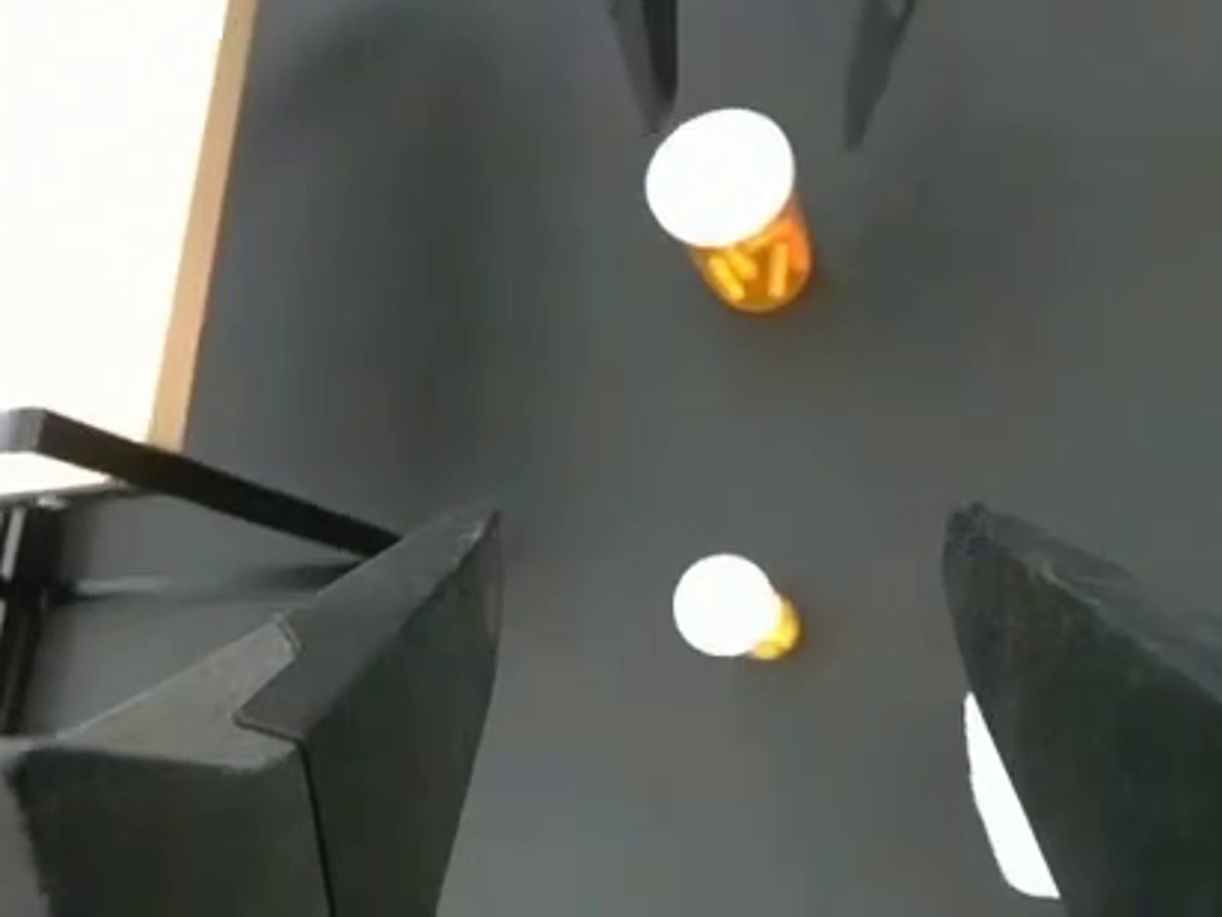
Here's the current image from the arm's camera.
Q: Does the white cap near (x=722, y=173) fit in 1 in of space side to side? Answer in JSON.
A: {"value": false}
